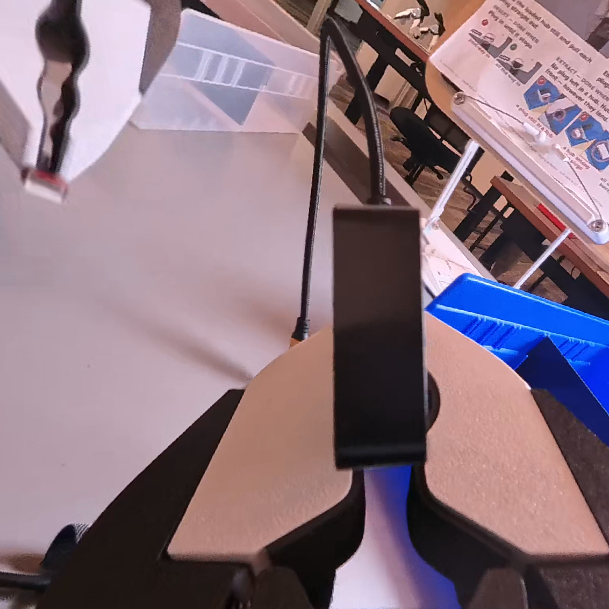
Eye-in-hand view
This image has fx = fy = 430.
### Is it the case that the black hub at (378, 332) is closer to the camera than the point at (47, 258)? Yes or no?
Yes.

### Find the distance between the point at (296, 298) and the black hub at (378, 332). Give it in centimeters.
Estimated: 28.3 cm.

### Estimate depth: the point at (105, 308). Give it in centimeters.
Around 25.1 cm.

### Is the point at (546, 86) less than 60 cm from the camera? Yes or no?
Yes.

